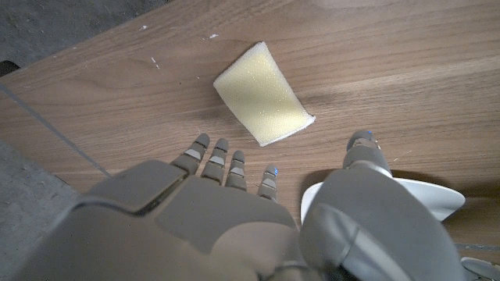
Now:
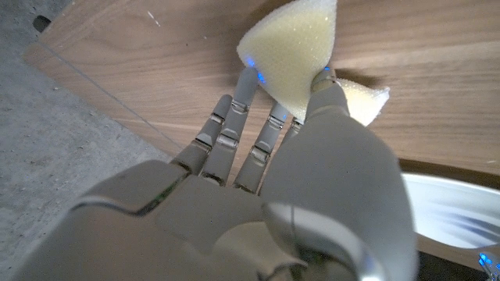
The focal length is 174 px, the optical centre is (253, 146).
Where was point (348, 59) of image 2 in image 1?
[299, 91]
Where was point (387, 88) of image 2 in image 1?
[325, 110]
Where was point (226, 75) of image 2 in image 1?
[211, 108]
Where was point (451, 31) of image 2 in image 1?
[349, 74]
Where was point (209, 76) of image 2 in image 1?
[195, 110]
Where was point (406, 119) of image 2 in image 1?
[341, 132]
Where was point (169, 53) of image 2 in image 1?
[160, 91]
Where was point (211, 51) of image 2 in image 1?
[201, 88]
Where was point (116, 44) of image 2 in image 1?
[104, 84]
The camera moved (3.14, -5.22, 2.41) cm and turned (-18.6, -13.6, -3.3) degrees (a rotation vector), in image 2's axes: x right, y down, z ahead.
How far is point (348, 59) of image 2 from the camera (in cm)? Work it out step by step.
Same point in image 1: (299, 91)
Lens distortion: small, but non-square pixels can throw off triangulation
Depth ≈ 12.9 cm
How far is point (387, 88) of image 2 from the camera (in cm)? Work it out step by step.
Same point in image 1: (325, 110)
Lens distortion: small
Corrected for the turn = (325, 110) rotated by (18.6, 13.6, 3.3) degrees = (400, 40)
Disparity in y = 40 - 88 = -48 px
Pixels from centre = 40 - 146 = -106 px
Depth = (focal length × move down - pixels from centre × move ahead) / disparity = (174 × (-5.22) - (-106) × 2.41) / (-48) = (-908.28 - (-255.46)) / (-48) = -652.82 / (-48) = 13.6 cm
